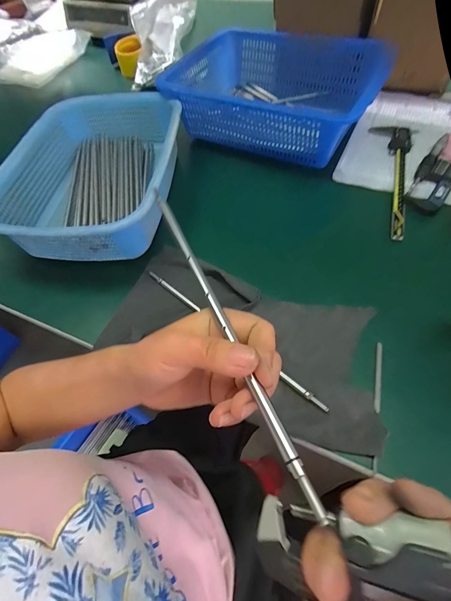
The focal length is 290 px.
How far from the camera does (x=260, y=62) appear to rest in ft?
1.963

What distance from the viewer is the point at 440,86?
56.5 centimetres

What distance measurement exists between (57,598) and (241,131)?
2.006 ft

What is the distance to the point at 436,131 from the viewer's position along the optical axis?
517 millimetres

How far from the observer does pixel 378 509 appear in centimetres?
13.1

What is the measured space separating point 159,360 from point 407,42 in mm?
730

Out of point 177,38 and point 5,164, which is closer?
point 5,164

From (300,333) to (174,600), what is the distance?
0.255 metres

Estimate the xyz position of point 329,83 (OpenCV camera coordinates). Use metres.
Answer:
(0.198, -0.415, 0.560)

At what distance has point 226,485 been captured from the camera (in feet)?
1.294

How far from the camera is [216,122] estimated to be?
1.797 ft

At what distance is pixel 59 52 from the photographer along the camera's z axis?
0.815 meters

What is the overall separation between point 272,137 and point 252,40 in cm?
23.6

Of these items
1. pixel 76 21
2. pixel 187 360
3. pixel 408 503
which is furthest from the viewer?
pixel 76 21

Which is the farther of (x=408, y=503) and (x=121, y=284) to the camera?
(x=121, y=284)

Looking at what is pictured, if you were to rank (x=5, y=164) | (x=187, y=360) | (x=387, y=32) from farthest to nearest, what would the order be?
(x=387, y=32)
(x=5, y=164)
(x=187, y=360)

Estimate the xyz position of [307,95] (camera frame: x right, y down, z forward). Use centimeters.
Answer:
(16.1, -40.0, 57.4)

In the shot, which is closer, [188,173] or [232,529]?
[232,529]

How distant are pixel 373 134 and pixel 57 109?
567mm

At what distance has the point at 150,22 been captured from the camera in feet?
2.322

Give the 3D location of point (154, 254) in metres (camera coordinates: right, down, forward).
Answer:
(-0.105, -0.069, 0.435)

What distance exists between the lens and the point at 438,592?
11.5cm

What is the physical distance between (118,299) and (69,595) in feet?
0.988
